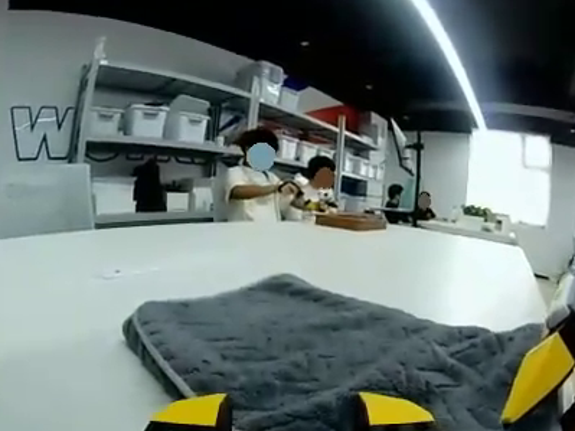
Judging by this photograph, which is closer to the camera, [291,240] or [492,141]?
[291,240]

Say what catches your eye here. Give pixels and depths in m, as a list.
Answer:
- folded grey towel [326,349]: 0.216 m

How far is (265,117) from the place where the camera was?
10.836 ft

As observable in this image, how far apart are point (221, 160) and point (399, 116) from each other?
3.496 m

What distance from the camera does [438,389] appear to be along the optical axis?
150mm

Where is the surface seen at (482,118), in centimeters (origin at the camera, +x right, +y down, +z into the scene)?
(312.1, -169.9, 407.4)

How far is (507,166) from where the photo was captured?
4341 mm

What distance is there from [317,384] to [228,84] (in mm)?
3450

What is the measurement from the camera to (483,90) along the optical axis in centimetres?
346.6

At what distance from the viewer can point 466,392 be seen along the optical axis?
5.77 inches

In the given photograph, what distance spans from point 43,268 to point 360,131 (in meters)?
4.801

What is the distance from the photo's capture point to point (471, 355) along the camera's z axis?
179mm

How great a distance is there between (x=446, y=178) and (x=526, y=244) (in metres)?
1.924

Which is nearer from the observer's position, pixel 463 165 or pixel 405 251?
pixel 405 251

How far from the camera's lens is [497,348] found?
0.180 metres

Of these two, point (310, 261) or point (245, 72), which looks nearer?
point (310, 261)

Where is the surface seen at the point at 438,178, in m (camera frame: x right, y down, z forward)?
(2.757, -0.767, 5.108)

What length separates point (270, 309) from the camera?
0.296m
